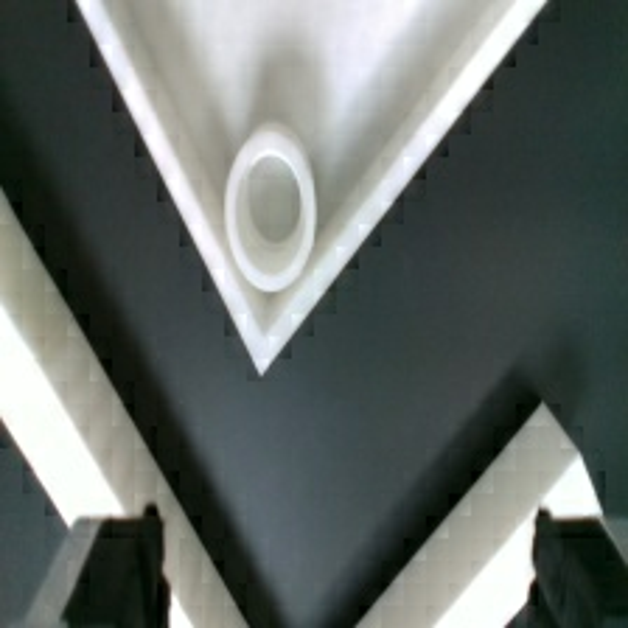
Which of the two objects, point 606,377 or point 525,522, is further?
point 606,377

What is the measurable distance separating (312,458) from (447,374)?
0.07 metres

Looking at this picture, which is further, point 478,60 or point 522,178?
point 522,178

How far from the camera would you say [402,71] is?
17.9 cm

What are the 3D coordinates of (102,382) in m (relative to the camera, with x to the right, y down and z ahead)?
(-0.093, 0.018, 0.191)

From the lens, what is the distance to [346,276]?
0.636 ft

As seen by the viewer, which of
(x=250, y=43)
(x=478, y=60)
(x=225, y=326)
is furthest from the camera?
(x=225, y=326)

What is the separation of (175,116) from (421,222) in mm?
105

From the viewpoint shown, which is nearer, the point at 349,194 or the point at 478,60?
the point at 478,60

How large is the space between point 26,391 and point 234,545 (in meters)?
0.10

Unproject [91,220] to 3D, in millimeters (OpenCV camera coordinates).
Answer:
(-95, -21, 186)

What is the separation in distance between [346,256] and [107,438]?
10.6 centimetres

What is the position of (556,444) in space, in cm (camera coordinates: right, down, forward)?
(10.2, 3.3, 19.1)

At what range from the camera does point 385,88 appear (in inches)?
7.09

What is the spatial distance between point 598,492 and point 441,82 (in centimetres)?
14.2

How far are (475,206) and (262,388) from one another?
104 millimetres

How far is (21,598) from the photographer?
215 millimetres

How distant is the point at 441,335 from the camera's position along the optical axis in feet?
0.66

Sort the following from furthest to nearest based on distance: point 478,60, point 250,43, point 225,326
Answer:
point 225,326 > point 250,43 > point 478,60

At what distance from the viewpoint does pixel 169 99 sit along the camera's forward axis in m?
0.18

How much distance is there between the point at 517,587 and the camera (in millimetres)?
190

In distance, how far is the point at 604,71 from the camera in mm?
185

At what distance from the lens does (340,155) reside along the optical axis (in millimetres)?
184
